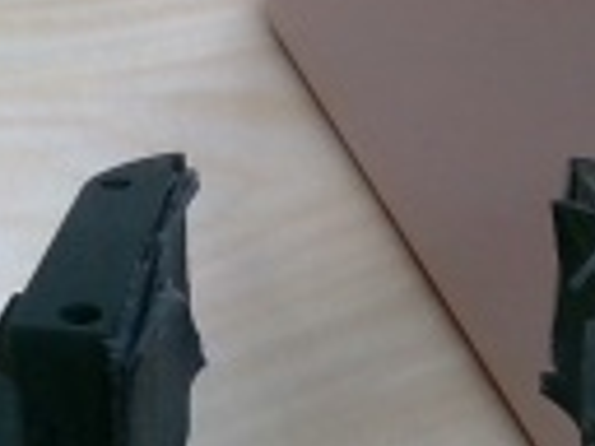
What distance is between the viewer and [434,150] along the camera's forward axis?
177mm

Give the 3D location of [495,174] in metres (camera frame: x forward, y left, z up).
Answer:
(0.165, -0.032, 0.008)

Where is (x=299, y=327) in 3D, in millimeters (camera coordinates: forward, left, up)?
(176, 0, -18)

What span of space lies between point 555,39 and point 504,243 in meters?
0.039

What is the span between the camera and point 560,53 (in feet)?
0.462

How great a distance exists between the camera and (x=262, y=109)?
0.204 metres

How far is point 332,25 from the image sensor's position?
19.3 cm

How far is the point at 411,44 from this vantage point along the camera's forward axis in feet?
0.573

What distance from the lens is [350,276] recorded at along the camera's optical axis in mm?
185

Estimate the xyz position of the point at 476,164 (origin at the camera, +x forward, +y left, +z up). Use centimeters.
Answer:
(16.8, -3.0, 1.0)

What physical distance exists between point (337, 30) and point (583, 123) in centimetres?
6.8

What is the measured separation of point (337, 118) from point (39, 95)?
58 mm

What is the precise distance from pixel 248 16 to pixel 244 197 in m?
0.050

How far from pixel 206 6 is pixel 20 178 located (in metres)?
0.062

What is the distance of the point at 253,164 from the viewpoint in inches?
7.68

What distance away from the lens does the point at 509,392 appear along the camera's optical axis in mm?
173

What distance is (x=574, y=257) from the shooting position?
100mm

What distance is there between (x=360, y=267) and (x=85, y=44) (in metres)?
0.072
